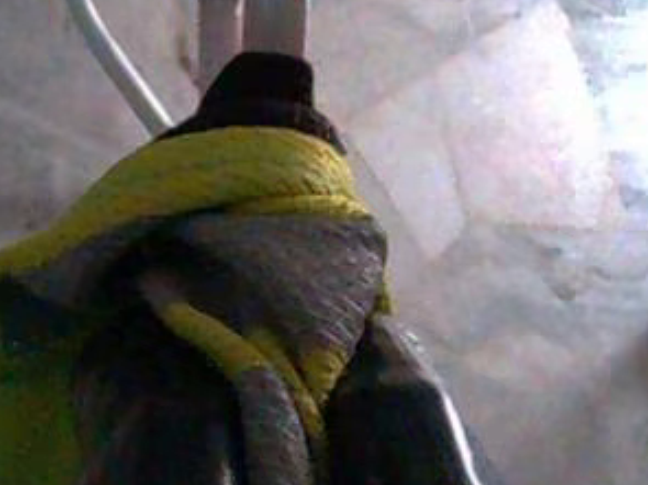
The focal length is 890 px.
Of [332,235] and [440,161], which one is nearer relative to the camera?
[332,235]

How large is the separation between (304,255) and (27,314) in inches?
1.13

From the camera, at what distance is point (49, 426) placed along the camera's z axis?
0.09m

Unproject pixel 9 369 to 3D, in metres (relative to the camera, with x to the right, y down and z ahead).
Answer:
(-0.032, 0.013, 0.088)

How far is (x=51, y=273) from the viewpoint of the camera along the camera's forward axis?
0.08 metres

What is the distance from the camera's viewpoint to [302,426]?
0.209 ft

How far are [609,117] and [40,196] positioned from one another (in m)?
0.68

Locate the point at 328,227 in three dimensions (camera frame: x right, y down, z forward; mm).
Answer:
(0, -1, 79)

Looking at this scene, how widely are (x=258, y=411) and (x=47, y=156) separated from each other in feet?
2.65

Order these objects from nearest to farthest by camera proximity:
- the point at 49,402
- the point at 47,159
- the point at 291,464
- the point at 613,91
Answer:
the point at 291,464 < the point at 49,402 < the point at 47,159 < the point at 613,91

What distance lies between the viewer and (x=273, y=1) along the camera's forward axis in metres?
0.10

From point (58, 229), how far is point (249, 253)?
0.067 feet

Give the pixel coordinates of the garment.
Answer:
(143, 435)

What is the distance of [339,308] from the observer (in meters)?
0.07

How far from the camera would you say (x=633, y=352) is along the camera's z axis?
38.53 inches

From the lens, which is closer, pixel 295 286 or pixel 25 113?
pixel 295 286

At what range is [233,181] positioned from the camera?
78mm

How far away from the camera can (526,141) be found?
1054 millimetres
